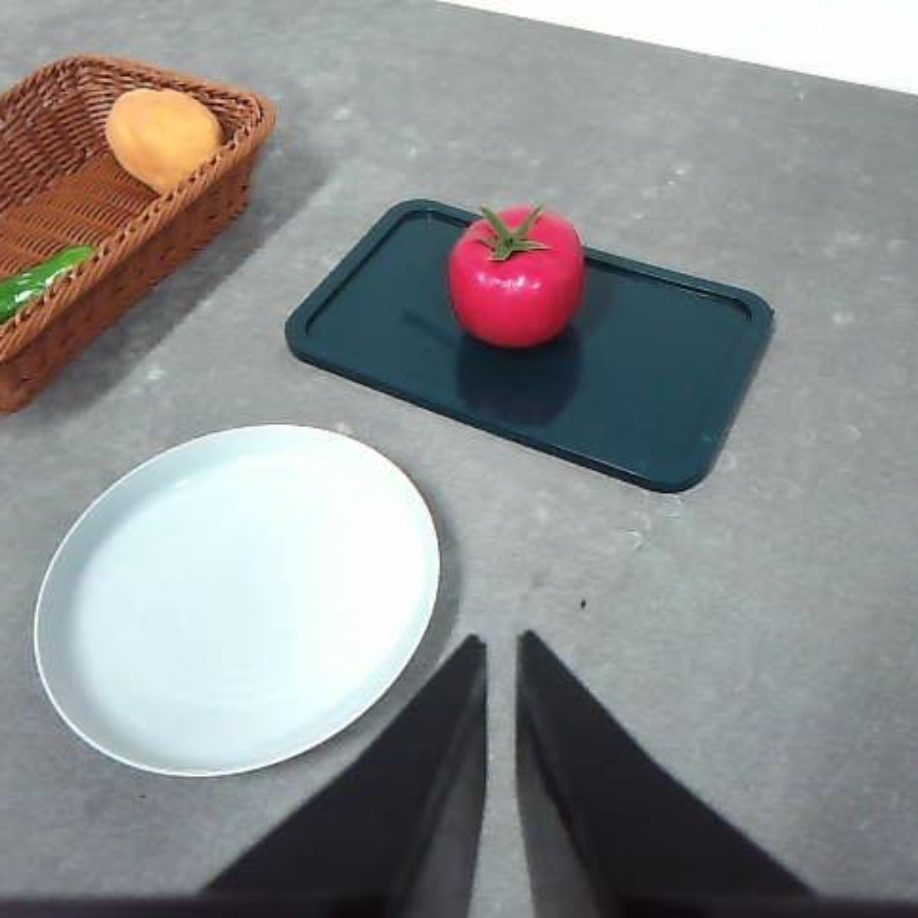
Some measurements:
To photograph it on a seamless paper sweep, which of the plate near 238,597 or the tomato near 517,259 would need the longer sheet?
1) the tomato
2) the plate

2

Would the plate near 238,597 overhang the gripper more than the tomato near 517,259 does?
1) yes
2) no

1

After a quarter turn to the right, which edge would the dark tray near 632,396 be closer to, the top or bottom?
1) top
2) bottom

2

